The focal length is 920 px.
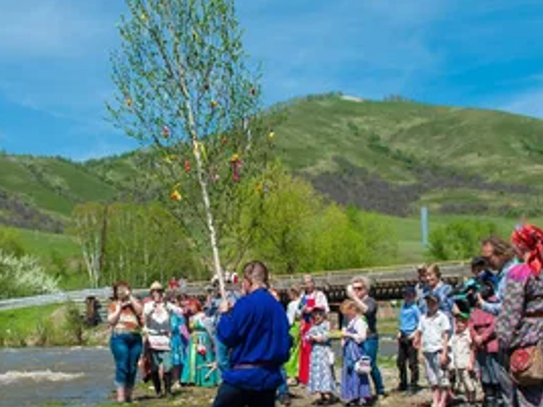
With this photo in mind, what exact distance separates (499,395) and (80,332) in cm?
3741

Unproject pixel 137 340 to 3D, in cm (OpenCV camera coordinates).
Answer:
(-223, 230, 1545)

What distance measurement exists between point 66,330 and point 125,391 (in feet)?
109

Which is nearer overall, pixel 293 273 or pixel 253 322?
pixel 253 322

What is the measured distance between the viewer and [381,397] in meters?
15.6

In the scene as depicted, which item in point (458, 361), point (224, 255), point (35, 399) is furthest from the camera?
point (224, 255)

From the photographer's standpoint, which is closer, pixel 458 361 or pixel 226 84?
pixel 458 361

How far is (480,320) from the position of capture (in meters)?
10.9

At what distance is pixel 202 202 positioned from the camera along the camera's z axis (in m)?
21.1

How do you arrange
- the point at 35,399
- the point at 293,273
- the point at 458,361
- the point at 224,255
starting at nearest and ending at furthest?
1. the point at 458,361
2. the point at 35,399
3. the point at 224,255
4. the point at 293,273

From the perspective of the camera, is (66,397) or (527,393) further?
(66,397)

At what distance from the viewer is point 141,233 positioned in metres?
73.0

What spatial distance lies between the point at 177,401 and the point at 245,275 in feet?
25.3

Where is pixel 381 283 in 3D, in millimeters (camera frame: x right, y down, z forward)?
(6244, 4572, 51925)

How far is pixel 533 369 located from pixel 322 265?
193 feet

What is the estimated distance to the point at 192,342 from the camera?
19.0 meters

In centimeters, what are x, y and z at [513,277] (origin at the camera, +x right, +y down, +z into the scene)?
(203, 62, 760)

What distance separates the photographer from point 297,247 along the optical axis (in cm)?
6425

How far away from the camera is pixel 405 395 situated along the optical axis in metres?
15.6

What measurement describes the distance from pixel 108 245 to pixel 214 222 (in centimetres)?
5546

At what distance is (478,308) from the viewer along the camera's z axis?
11.0 metres

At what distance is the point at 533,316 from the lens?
7.50 m

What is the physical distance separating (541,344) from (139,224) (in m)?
66.7
